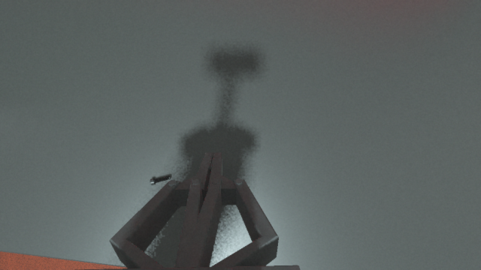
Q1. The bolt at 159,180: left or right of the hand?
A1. Left.

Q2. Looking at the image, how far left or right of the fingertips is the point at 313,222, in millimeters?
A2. Right 118 millimeters.

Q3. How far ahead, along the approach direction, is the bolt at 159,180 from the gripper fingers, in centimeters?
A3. 4.6 centimeters.

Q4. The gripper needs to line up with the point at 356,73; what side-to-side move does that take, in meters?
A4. Right 0.212 meters.

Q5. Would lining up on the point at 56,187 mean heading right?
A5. No.

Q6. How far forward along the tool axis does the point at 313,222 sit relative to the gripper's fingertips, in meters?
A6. 0.032 meters.

